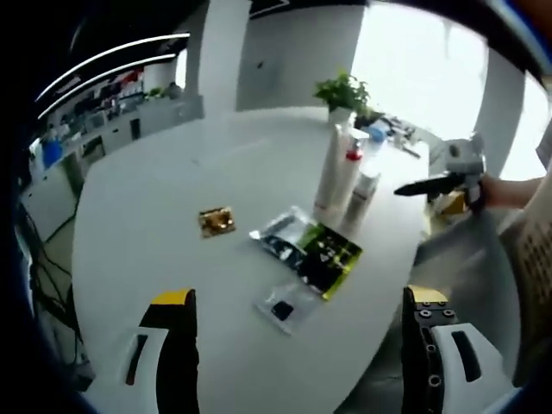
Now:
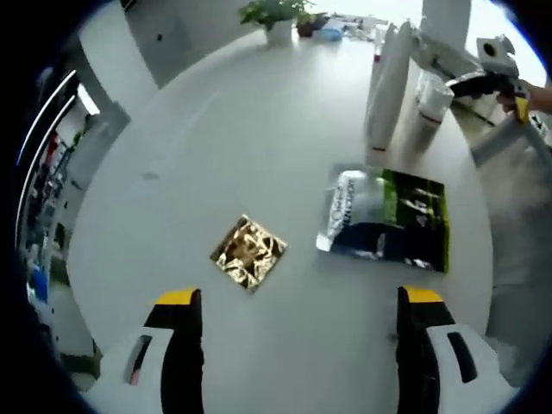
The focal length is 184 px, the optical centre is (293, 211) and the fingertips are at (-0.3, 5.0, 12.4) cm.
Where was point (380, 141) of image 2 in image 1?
[321, 202]
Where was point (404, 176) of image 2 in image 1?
[329, 230]
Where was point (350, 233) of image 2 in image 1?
[272, 239]
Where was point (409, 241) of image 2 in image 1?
[305, 264]
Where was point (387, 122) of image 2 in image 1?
[327, 191]
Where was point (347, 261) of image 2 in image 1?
[261, 251]
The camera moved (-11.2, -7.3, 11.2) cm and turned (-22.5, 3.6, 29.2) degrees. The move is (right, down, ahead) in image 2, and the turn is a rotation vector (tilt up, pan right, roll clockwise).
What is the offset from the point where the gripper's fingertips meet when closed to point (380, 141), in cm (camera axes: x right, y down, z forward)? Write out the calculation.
Same point in image 1: (321, 202)
Lens distortion: too large to triangulate
Estimated depth ≈ 17.3 cm
Right of the camera ≈ 9.6 cm
Down from the camera ≈ -7.6 cm
Offset = (right, down, depth) − fingertips = (9.6, -7.6, 17.3) − (-0.3, 5.0, 12.4) = (9.9, -12.6, 4.9) cm
Would the fingertips close on that exact spot? no
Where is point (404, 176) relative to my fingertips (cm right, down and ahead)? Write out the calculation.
Same point in image 1: (329, 230)
Lens distortion: too large to triangulate
Estimated depth ≈ 19.4 cm
Right of the camera ≈ 13.9 cm
Down from the camera ≈ -4.4 cm
Offset = (right, down, depth) − fingertips = (13.9, -4.4, 19.4) − (-0.3, 5.0, 12.4) = (14.2, -9.4, 7.0) cm
Would the fingertips close on that exact spot? no
